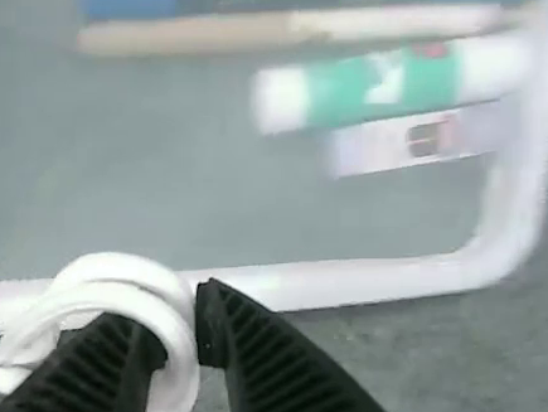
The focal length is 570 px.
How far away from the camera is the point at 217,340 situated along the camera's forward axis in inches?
4.65

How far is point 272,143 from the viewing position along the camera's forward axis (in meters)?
0.186

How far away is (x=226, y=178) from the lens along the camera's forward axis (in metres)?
0.186

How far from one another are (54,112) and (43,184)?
0.89 inches

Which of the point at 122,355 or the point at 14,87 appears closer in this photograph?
the point at 122,355

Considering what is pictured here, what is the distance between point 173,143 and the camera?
180 millimetres

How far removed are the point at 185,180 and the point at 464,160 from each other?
0.095m

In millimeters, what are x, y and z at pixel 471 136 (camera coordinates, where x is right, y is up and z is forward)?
(66, 23, 199)

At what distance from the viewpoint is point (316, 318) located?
0.203m

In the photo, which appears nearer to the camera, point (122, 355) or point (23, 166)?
point (122, 355)

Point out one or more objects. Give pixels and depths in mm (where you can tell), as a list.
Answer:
- white zip cord (106,299)
- pouch (363,277): 202 mm

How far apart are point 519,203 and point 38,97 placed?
0.538 feet

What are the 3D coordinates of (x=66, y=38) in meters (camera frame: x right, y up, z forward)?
(-0.062, 0.050, 0.167)

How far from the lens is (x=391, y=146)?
0.195 m

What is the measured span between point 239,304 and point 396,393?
0.382 ft

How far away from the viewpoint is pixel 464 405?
0.220 m

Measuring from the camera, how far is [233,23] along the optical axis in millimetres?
177
